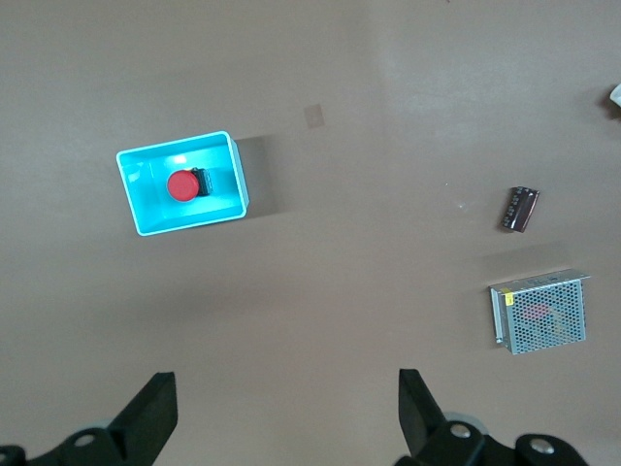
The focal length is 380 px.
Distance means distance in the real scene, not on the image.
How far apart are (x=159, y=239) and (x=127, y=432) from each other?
47.7 centimetres

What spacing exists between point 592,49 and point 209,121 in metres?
0.529

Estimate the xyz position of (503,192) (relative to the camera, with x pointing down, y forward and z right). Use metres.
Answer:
(-0.064, 0.541, 0.274)

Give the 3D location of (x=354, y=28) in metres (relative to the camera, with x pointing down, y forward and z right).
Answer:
(-0.277, 0.497, 0.055)

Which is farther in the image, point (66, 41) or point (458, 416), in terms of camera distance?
point (458, 416)

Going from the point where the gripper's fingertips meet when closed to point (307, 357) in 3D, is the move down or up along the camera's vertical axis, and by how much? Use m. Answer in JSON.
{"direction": "down", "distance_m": 0.128}

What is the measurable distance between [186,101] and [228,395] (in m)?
0.454

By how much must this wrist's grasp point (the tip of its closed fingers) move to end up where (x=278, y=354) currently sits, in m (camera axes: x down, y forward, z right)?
(0.123, 0.428, -0.044)

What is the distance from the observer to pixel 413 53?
0.504m

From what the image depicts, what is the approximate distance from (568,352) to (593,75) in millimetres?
414

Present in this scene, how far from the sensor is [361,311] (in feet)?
1.895

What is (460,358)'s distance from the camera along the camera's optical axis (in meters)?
0.594

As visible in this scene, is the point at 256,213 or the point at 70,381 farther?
the point at 70,381

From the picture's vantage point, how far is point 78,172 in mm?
535

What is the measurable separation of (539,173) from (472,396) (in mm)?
364

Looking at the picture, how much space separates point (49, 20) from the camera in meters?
0.496

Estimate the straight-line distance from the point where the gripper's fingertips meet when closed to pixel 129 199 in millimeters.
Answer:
398

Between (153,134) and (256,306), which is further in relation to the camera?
(256,306)

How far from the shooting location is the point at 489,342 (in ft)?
1.930

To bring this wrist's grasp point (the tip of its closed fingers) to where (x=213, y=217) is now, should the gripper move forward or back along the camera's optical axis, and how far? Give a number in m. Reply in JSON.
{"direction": "forward", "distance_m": 0.334}

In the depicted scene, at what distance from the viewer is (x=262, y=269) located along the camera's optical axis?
0.564 metres

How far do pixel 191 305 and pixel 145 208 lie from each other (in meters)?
0.165

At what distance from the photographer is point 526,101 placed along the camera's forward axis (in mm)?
516

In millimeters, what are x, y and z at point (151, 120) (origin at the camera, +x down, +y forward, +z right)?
(-162, 521, -225)

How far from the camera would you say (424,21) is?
49.6 centimetres
